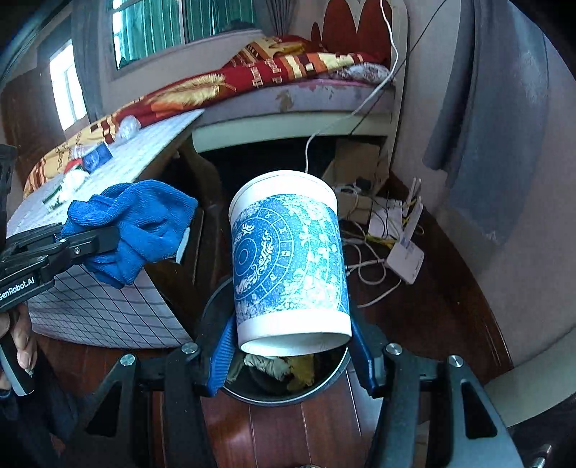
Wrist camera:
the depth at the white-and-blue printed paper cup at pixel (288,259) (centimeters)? ~9.1 centimeters
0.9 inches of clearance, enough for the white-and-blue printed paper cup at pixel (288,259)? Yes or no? no
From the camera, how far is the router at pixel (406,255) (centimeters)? ~61.9 centimeters
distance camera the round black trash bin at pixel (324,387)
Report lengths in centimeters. ~23.6 centimeters
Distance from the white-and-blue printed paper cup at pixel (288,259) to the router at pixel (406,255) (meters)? ~0.641 meters
